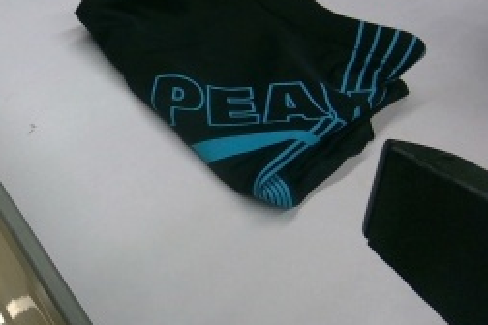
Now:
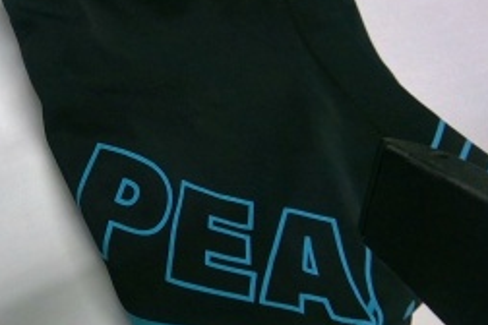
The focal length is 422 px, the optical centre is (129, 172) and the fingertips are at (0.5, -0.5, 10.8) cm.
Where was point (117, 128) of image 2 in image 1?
[164, 67]
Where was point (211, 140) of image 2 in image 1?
[219, 65]
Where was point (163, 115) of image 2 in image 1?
[188, 57]
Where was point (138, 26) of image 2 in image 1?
[162, 21]
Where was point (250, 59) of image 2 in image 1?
[233, 23]
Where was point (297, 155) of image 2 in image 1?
[273, 60]
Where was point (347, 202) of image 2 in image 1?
[308, 73]
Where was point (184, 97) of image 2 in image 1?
[198, 48]
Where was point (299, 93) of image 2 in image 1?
[267, 33]
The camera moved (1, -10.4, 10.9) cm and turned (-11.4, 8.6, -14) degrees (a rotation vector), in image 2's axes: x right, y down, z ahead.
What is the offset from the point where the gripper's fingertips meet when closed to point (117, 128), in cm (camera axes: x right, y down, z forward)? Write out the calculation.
In image 1: (164, 67)
Lens distortion: small
Corrected for the turn = (164, 67) rotated by (11.4, -8.6, 14) degrees = (138, -22)
Parallax in y = -22 - 128 = -150 px
Pixels from centre = -22 - 172 = -194 px
Depth = (focal length × move down - pixels from centre × move ahead) / parallax = (422 × (-10.4) - (-194) × 10.9) / (-150) = (-4388.8 - (-2114.6)) / (-150) = -2274.2 / (-150) = 15.2 cm
Right of the camera = (x - centre x) × depth / focal length = (117 - 129) × 15.2 / 422 = -0.4 cm
Down from the camera = (y - centre y) × depth / focal length = (128 - 172) × 15.2 / 422 = -1.6 cm
Offset = (right, down, depth) - fingertips = (-0.4, -1.6, 15.2) - (0.5, -0.5, 10.8) = (-0.9, -1.1, 4.4) cm
Between the fingers? no
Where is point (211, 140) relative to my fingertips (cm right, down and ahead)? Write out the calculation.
In image 1: (219, 65)
Lens distortion: small
Corrected for the turn = (219, 65) rotated by (11.4, -8.6, 14) degrees = (193, -6)
Parallax in y = -6 - 140 = -146 px
Pixels from centre = -6 - 172 = -178 px
Depth = (focal length × move down - pixels from centre × move ahead) / parallax = (422 × (-10.4) - (-178) × 10.9) / (-146) = (-4388.8 - (-1940.2)) / (-146) = -2448.6 / (-146) = 16.8 cm
Right of the camera = (x - centre x) × depth / focal length = (211 - 129) × 16.8 / 422 = 3.3 cm
Down from the camera = (y - centre y) × depth / focal length = (140 - 172) × 16.8 / 422 = -1.3 cm
Offset = (right, down, depth) - fingertips = (3.3, -1.3, 16.8) - (0.5, -0.5, 10.8) = (2.8, -0.8, 6.0) cm
Between the fingers? no
